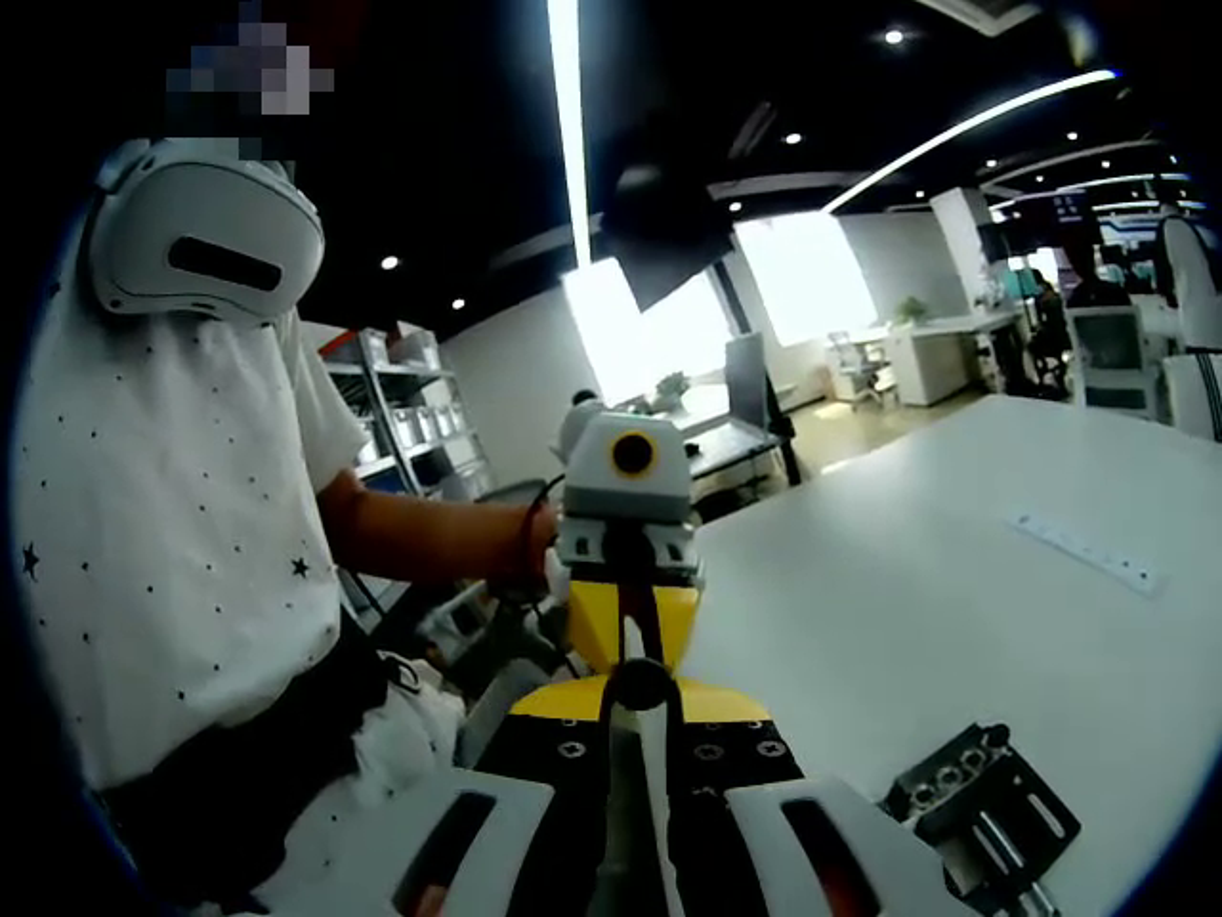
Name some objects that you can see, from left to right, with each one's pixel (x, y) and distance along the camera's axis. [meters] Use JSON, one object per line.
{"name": "metal storage shelf", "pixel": [373, 386], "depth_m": 1.771}
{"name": "green potted plant", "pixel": [671, 388], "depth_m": 3.302}
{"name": "white office desk", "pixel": [867, 335], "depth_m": 3.716}
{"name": "office chair", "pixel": [871, 379], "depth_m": 3.807}
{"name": "green potted plant", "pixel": [911, 310], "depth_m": 3.222}

